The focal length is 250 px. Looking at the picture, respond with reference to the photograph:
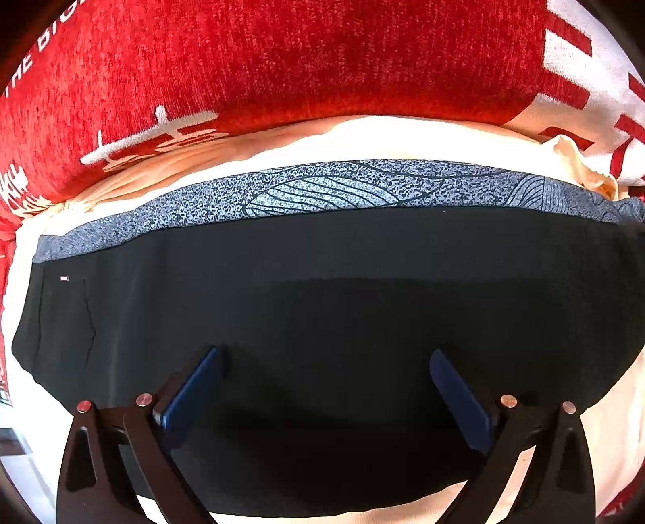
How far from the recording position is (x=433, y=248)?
125 millimetres

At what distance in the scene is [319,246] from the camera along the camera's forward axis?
0.135m

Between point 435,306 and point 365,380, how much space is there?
0.164 feet

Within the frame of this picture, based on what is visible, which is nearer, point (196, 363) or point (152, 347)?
point (196, 363)

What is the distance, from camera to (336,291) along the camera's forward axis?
0.125m

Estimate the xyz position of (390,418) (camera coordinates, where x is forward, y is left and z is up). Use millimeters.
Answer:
(98, -31, -67)

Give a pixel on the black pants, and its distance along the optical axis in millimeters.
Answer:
(323, 306), 123 millimeters

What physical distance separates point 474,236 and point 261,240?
0.125 m

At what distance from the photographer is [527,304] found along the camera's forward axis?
0.105 m

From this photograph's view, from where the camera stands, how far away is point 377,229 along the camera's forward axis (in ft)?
0.439

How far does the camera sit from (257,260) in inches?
5.41

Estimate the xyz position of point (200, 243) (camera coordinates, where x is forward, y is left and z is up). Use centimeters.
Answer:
(14.8, 8.0, 2.0)

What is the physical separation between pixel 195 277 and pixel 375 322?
0.357 feet

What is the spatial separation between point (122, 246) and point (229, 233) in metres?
0.119

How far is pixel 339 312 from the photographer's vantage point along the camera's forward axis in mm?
121

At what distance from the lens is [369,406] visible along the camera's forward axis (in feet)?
0.336

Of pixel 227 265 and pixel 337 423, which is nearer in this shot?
pixel 337 423
